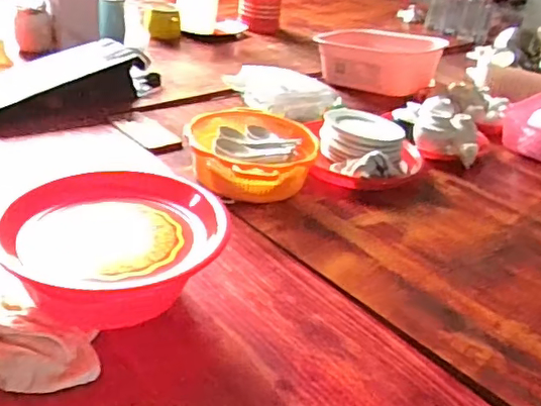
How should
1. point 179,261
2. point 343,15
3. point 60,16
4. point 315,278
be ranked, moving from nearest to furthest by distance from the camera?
point 179,261, point 315,278, point 60,16, point 343,15

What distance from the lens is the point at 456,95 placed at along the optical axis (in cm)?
139.3

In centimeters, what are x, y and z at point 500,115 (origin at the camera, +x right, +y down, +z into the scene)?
(48.8, -18.6, 128.4)

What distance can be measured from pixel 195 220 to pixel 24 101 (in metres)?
0.575

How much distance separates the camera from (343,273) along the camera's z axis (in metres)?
0.804

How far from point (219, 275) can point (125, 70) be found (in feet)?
2.035

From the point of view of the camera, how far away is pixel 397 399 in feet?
2.093

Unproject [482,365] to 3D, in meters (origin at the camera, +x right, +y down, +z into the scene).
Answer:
(0.244, 0.186, 0.692)

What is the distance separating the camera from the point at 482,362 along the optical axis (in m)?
0.696

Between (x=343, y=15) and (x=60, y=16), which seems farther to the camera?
(x=343, y=15)

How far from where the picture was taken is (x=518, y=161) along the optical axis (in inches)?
48.41

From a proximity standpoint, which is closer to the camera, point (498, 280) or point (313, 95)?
point (498, 280)

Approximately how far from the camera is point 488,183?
117.8 cm

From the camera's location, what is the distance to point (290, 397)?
61.5 cm

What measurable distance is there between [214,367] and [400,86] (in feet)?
3.170

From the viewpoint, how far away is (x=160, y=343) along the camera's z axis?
0.634 metres

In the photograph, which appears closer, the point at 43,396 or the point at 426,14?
the point at 43,396

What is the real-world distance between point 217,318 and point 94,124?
1.801ft

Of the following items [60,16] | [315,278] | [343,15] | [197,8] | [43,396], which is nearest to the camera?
[43,396]

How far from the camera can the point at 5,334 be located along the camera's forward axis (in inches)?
22.79

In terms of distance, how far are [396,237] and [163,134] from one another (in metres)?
0.457

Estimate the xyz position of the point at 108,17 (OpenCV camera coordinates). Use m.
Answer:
(-0.411, -0.470, 1.497)

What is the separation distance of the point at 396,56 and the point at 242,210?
2.173 feet
